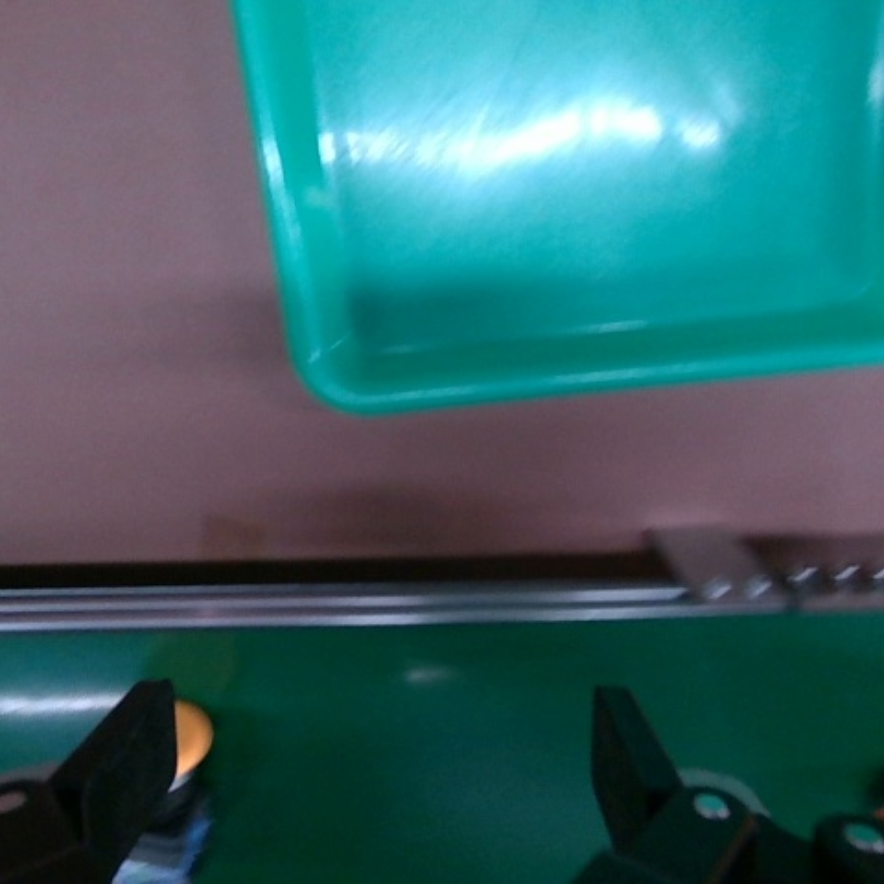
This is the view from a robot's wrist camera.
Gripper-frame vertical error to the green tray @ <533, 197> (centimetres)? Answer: up by 14.2 cm
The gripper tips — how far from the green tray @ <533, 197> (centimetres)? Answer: 20.0 cm
